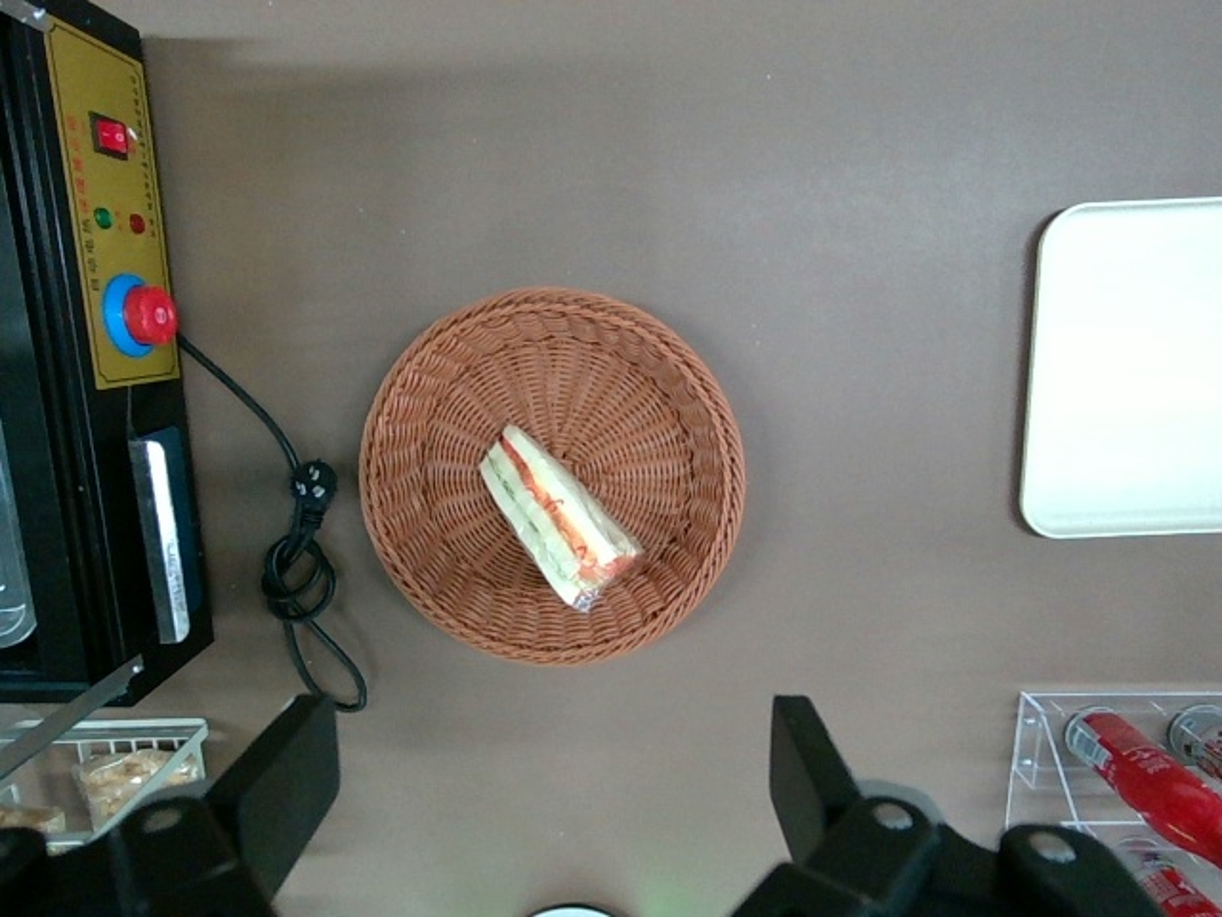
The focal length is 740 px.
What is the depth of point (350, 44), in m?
0.551
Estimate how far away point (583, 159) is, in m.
0.565
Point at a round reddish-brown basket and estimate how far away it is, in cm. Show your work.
Pixel: (575, 367)
Opposite edges: (361, 476), (743, 476)
Size in the image = 743 - 361 = 382 px
True size ≈ 28.8 cm
Depth = focal length · true size / size in the image = 740 · 28.8 / 382 = 55.8 cm
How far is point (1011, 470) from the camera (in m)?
0.609
